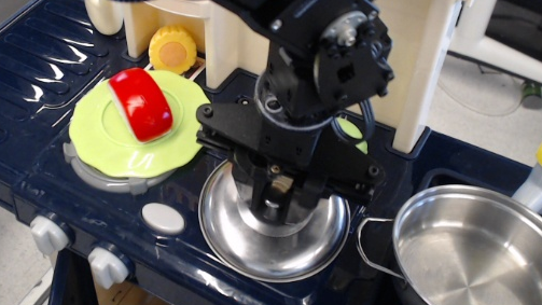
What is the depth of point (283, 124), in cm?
29.1
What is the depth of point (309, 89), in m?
0.27
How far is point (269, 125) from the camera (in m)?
0.31
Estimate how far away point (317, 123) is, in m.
0.29
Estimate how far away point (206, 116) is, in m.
0.34
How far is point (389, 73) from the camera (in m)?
0.28
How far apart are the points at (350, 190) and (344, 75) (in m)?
0.10
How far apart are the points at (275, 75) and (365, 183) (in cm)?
8.2
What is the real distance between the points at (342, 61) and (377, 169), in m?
0.10
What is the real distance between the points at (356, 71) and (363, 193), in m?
0.10
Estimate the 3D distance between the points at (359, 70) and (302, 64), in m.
0.02
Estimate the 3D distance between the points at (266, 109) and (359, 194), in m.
0.08
